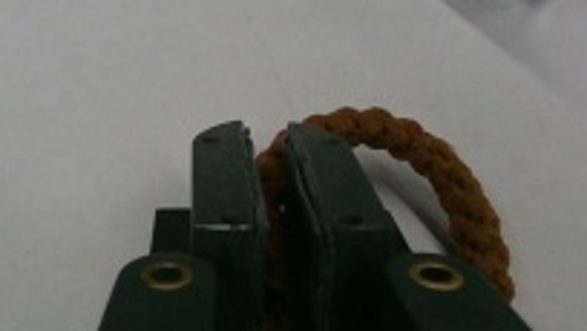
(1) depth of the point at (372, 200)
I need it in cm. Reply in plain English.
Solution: Relative to the camera, the point at (372, 200) sits at a depth of 8.1 cm.
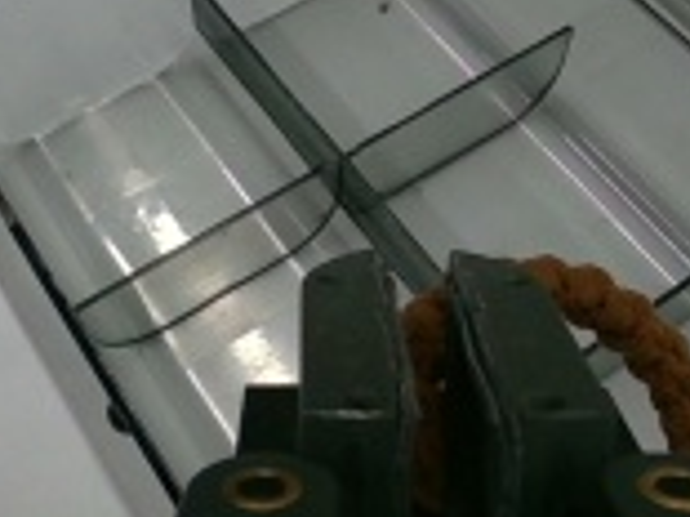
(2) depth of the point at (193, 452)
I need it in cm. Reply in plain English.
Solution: Relative to the camera, the point at (193, 452) sits at a depth of 18.5 cm.
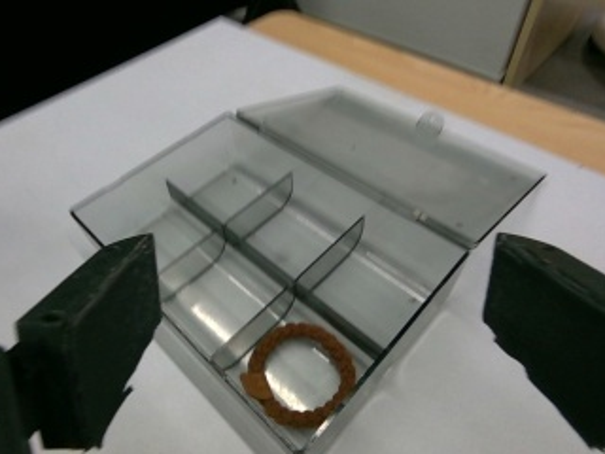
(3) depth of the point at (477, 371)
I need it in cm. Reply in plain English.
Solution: Relative to the camera, the point at (477, 371) sits at a depth of 20.6 cm.
